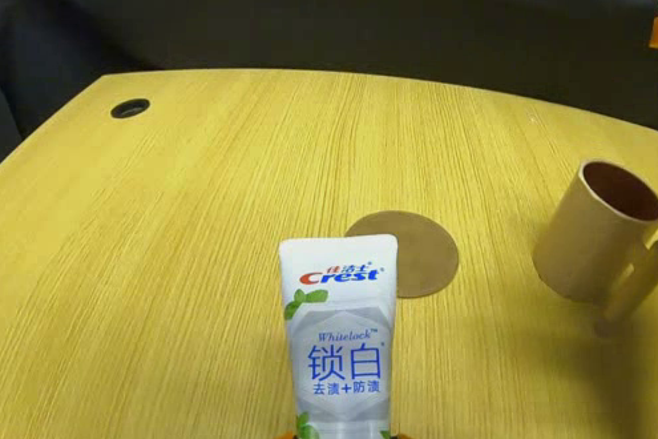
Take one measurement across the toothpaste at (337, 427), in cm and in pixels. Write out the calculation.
Actual span ≈ 2.9 cm
Opposite edges: (295, 427), (390, 427)
Span in the image = 390 - 295 = 95 px
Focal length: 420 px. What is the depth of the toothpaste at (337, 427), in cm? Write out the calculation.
Distance from the camera = focal length · actual span / span in the image = 420 · 2.9 / 95 = 12.8 cm
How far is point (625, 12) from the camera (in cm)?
39.8
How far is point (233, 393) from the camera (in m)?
0.25
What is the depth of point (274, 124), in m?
0.45
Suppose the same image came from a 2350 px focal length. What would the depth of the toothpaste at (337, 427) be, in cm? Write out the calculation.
Distance from the camera = focal length · actual span / span in the image = 2350 · 2.9 / 95 = 71.7 cm
